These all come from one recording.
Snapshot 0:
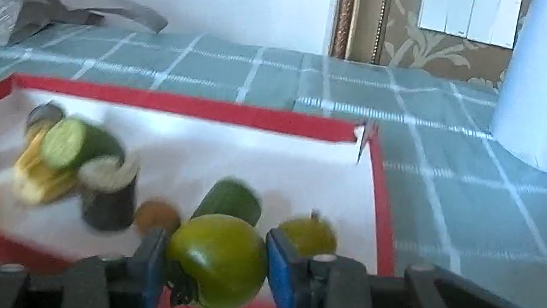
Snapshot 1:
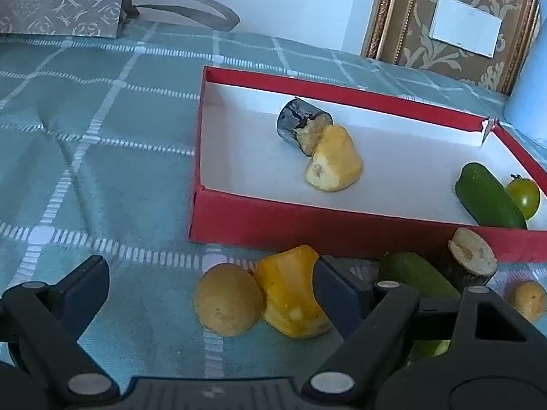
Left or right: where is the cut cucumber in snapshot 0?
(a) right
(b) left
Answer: (b) left
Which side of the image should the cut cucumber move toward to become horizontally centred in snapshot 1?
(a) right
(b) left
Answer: (b) left
